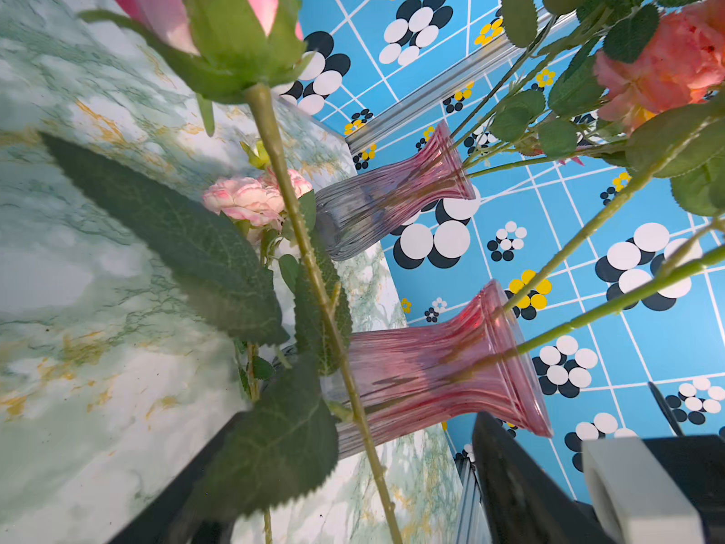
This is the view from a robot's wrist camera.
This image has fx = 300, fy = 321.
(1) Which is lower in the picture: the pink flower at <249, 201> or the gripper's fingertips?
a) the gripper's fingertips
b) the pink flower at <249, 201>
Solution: a)
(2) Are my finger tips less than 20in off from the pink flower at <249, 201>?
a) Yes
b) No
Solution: a)
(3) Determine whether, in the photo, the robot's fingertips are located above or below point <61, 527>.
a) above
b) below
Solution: a)
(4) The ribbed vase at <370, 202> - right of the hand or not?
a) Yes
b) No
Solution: a)
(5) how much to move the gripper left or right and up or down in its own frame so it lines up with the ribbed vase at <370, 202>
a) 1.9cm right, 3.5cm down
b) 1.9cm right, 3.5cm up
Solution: a)
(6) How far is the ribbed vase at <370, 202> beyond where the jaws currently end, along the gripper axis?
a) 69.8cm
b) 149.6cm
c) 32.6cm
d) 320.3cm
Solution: c)
